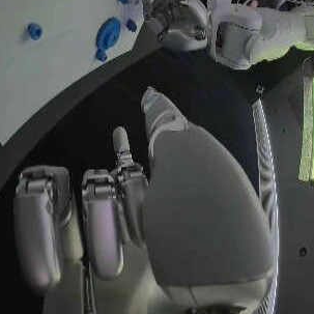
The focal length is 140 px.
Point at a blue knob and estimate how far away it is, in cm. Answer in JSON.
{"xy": [109, 33], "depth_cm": 21.7}
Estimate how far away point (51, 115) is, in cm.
24.1
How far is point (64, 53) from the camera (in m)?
0.167
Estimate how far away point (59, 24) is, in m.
0.120
